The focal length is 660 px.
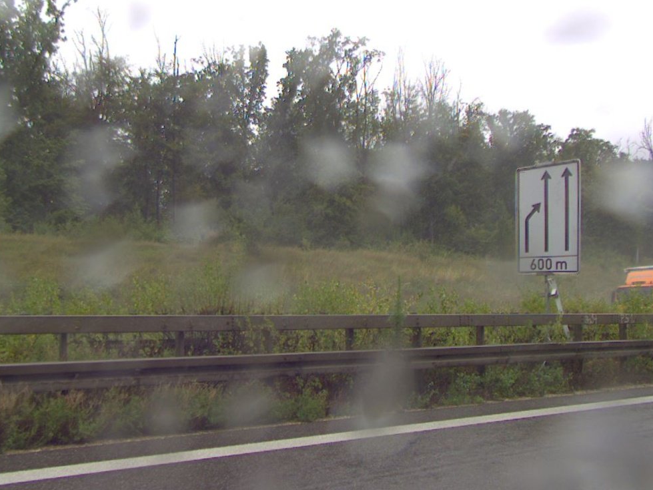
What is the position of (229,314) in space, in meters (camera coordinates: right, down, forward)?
(-1.17, 0.80, 7.76)

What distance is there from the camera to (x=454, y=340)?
38.4 feet

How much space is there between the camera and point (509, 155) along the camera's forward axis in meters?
13.5

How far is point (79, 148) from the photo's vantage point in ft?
191

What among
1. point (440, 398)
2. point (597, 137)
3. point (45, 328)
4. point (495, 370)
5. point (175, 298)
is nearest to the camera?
point (45, 328)

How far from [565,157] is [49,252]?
93.6ft

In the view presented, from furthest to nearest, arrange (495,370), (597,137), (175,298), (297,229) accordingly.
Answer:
(297,229)
(597,137)
(495,370)
(175,298)

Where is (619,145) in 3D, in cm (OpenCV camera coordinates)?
(510, -167, 1275)

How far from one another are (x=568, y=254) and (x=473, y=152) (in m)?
2.58

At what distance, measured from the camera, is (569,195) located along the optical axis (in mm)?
12979

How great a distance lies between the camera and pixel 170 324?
23.9 feet

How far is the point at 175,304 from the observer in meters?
7.85

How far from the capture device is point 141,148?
203 feet

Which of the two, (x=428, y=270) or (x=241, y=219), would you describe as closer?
(x=428, y=270)

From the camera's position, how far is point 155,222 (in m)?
54.6

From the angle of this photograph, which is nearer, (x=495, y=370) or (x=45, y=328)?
(x=45, y=328)

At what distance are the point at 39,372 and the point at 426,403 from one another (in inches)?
202

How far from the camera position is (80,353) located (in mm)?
7295

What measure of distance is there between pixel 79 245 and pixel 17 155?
15401 mm

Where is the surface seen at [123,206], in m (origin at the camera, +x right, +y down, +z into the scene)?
(-19.57, -3.62, 61.34)

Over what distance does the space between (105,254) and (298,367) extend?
30136 mm

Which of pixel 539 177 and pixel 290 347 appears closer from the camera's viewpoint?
pixel 290 347

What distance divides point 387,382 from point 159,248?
3279 centimetres
